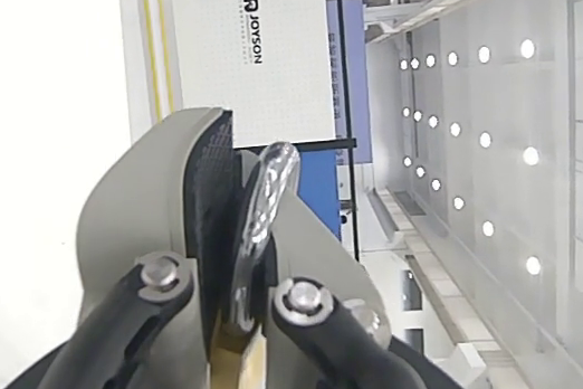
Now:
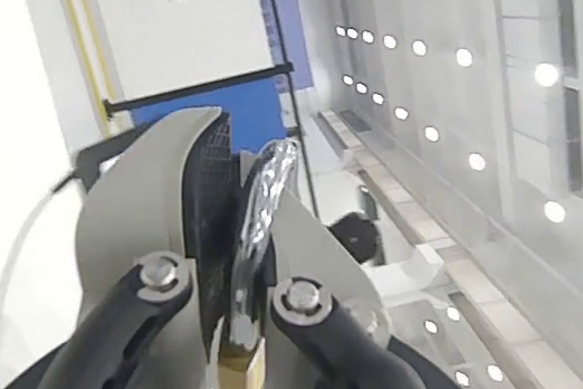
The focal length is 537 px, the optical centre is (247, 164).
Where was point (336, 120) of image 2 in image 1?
[390, 199]
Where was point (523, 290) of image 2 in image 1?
out of view
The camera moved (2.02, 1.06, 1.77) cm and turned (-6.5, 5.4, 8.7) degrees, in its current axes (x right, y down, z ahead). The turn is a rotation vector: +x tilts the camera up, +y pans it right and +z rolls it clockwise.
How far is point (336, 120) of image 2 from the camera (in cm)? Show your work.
Match in image 1: (390, 199)
Lens distortion: small
With the camera's turn undone = (390, 199) rotated by (6.5, -5.4, -8.7) degrees = (336, 120)
Disparity in x = 336 − 336 = 0 px, too small to triangulate
Estimated depth ≈ 937.8 cm
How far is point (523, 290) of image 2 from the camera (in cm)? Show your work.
Match in image 1: out of view, so can't triangulate
Estimated depth ≈ 755.5 cm
